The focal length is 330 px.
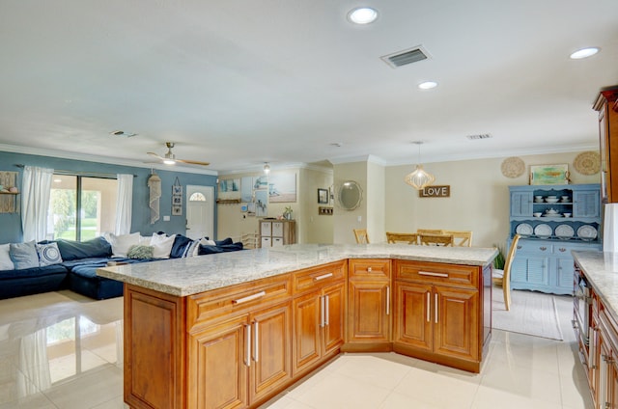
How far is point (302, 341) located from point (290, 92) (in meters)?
2.21

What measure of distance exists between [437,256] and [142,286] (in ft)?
7.67

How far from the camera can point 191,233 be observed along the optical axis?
883cm

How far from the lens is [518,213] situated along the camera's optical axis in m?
5.70

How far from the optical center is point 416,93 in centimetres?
316

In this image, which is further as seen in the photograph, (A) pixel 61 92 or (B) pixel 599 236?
(B) pixel 599 236

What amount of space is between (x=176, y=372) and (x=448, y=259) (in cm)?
220

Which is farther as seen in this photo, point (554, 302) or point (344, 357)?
point (554, 302)

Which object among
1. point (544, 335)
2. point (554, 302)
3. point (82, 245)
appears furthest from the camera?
point (82, 245)

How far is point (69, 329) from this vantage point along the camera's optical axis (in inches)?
148

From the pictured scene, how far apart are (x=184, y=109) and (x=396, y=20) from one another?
101 inches

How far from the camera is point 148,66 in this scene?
2.59 metres

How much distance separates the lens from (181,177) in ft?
28.2

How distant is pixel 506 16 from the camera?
1.91 m

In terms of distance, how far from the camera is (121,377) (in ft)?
8.82

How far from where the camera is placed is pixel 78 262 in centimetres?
589

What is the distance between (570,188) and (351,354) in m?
4.72

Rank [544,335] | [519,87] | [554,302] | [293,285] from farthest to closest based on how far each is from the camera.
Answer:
1. [554,302]
2. [544,335]
3. [519,87]
4. [293,285]

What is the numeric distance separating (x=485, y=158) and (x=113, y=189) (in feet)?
25.7

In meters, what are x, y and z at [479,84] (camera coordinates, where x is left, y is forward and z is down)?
(-1.51, 2.94, -1.07)

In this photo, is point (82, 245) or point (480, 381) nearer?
point (480, 381)

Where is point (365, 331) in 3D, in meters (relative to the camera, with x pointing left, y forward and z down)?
(-0.52, 3.08, 1.18)

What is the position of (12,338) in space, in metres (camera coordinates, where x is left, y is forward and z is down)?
(3.12, 3.48, 1.40)
